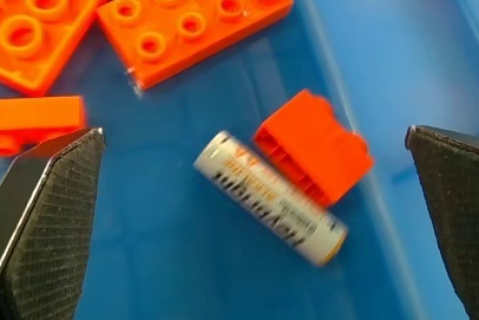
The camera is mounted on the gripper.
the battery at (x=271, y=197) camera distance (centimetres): 14
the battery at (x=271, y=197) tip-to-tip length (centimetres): 5
